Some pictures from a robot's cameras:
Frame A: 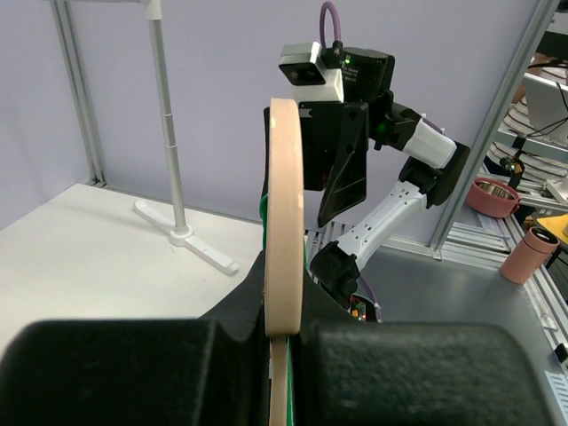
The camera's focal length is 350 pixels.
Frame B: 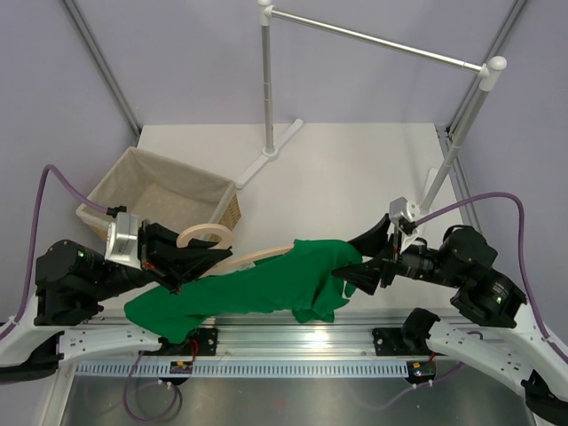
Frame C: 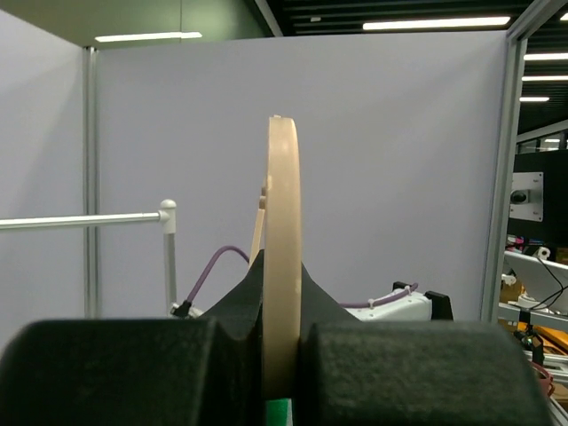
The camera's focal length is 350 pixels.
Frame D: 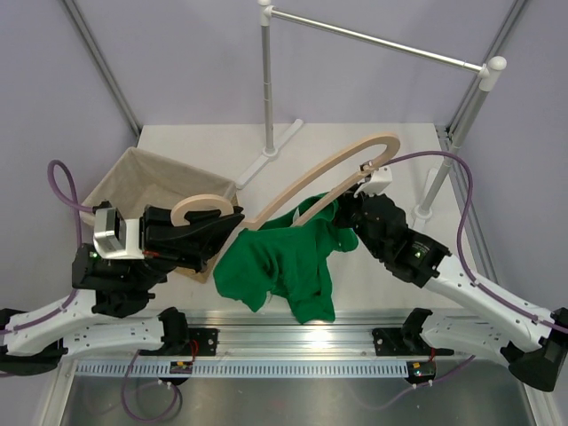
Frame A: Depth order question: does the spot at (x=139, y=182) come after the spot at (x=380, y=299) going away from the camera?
Yes
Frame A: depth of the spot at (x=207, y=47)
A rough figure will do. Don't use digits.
Eighty centimetres
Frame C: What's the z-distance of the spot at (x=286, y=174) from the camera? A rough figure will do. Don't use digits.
Eight centimetres
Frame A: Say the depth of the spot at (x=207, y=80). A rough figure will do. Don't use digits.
Eighty-four centimetres
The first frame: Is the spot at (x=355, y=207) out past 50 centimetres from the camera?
Yes
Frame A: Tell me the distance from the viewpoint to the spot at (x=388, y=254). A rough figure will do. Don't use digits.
Eighty-nine centimetres
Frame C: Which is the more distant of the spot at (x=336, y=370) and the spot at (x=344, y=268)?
The spot at (x=344, y=268)
